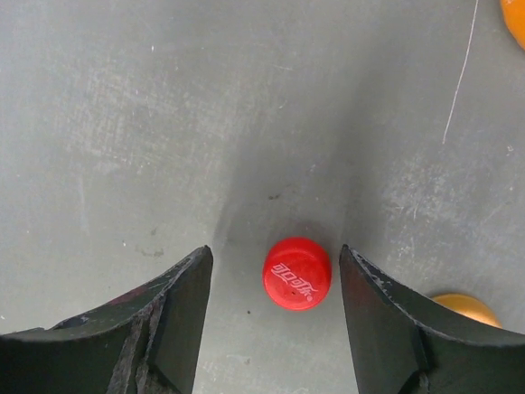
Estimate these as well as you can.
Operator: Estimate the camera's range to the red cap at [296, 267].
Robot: 145 mm, roughly.
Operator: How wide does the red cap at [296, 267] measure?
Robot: Best guess: 28 mm.
